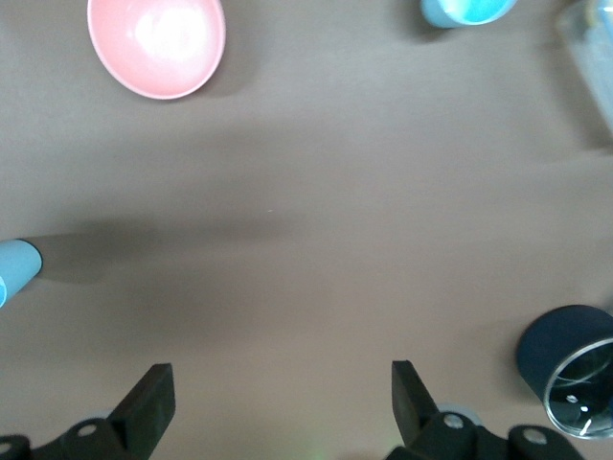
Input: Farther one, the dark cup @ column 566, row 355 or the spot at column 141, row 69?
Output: The dark cup @ column 566, row 355.
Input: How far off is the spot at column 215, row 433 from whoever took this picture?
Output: 623 millimetres.
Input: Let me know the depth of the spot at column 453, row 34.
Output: 424 millimetres.
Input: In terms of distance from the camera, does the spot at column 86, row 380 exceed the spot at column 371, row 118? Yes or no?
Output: Yes.
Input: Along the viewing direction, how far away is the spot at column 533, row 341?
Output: 543 millimetres.
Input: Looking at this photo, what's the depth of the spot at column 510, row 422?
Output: 628 millimetres.
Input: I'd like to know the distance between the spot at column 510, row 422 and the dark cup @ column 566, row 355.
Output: 216 millimetres.
